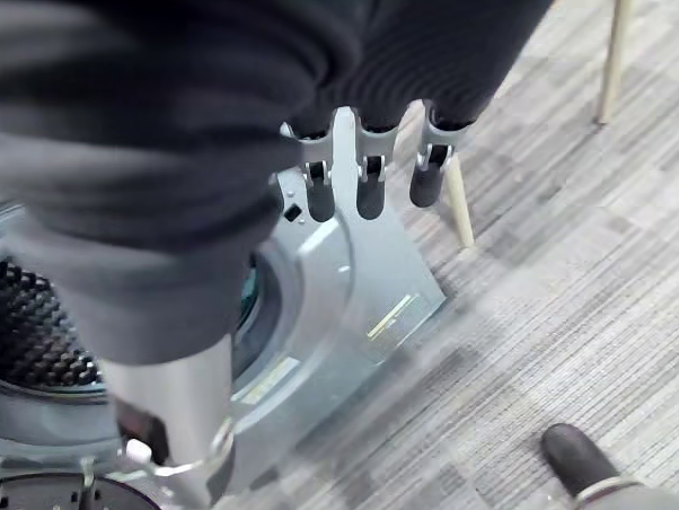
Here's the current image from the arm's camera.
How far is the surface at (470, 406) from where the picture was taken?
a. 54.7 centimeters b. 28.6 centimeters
a
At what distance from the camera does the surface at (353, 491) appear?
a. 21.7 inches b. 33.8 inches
a
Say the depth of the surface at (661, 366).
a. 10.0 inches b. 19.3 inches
b
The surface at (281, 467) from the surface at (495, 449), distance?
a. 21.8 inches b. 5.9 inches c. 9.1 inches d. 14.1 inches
d
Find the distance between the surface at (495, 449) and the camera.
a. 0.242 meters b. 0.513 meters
b
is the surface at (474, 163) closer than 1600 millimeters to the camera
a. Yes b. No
a
